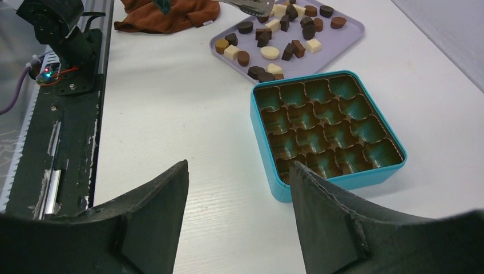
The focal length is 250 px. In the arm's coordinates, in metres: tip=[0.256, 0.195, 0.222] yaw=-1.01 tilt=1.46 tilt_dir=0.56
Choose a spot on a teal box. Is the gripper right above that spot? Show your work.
Teal box: pixel (321, 127)
Spot straight below the gripper: (238, 237)
Offset right in the picture ≈ 0.123 m
Offset up in the picture ≈ 0.147 m
Picture right, in the arm's axes = (cos(yaw), sin(yaw)) = (cos(-1.01), sin(-1.01)) = (0.532, -0.847)
Picture up, in the arm's axes = (-sin(yaw), cos(yaw)) = (0.847, 0.532)
Move = offset right × picture right + offset up × picture up = 0.123 × (0.532, -0.847) + 0.147 × (0.847, 0.532) = (0.190, -0.026) m
Target = tip + move = (0.256, 0.195) + (0.190, -0.026) = (0.446, 0.169) m
Distance to move = √(0.190² + (-0.026)²) = 0.192 m
Lined up (within 0.02 m)? 0.192 ≥ 0.02, so no
